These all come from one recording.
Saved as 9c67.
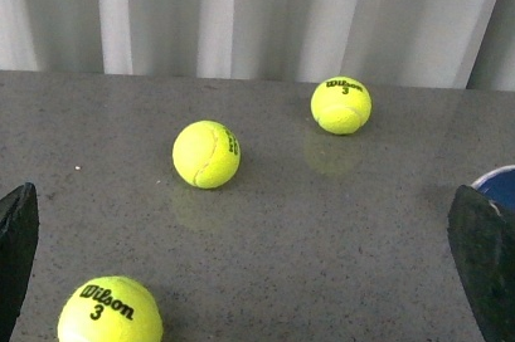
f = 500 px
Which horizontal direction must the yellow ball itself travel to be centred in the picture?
Right
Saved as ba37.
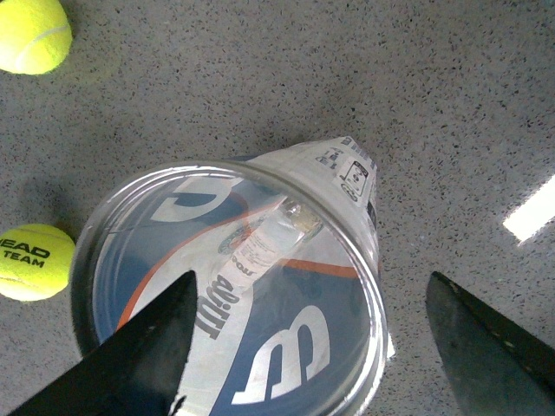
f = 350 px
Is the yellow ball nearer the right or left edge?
Left
